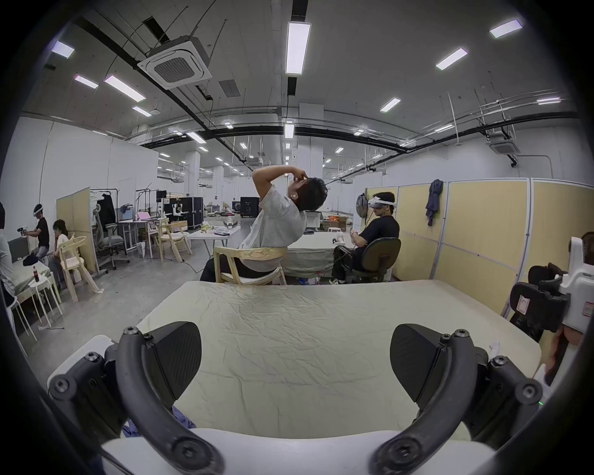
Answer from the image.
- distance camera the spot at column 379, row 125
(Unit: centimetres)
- Roughly 648.0 cm
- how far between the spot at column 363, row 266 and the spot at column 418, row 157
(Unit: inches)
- Roughly 348.8 in
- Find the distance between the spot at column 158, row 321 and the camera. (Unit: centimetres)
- Roughly 59.2 cm
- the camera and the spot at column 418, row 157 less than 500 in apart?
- Yes
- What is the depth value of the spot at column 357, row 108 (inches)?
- Roughly 225.9 in
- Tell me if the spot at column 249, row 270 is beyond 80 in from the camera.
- No
